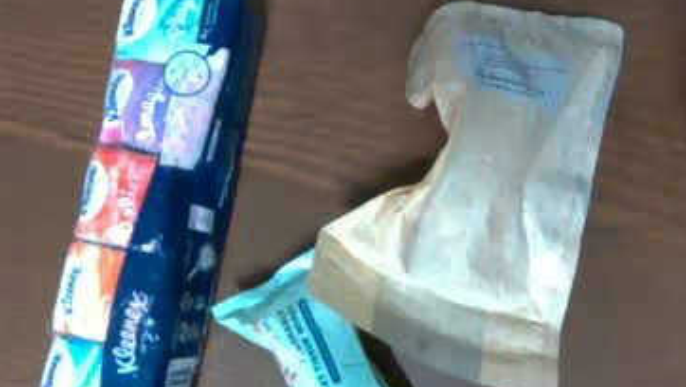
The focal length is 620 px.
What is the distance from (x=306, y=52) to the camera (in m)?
0.414

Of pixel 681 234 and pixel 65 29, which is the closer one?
pixel 681 234

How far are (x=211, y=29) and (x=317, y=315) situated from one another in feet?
0.581

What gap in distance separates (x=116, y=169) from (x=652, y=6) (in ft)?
1.108

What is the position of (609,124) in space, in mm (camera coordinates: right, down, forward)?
(162, -42, 375)

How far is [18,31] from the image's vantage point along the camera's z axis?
45.1 centimetres

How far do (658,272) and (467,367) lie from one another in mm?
128

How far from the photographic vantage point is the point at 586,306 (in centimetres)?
35.9

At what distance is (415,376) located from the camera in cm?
36.8

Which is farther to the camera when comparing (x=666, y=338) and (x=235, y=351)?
(x=235, y=351)

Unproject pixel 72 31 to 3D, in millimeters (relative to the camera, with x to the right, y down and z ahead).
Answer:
(-192, -115, 444)

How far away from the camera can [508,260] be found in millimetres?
355

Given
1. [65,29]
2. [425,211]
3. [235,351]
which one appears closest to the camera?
[425,211]

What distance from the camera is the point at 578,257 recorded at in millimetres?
364

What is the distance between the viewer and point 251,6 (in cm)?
39.2

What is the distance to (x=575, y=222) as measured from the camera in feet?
1.190

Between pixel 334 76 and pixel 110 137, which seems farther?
pixel 334 76

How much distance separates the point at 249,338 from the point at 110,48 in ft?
0.755

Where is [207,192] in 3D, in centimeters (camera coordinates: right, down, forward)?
(-8.1, 0.0, 37.2)

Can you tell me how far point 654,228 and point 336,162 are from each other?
196 mm

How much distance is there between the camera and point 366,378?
33.3cm

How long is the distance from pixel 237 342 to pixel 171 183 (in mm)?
112

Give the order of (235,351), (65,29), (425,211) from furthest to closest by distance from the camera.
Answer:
(65,29), (235,351), (425,211)
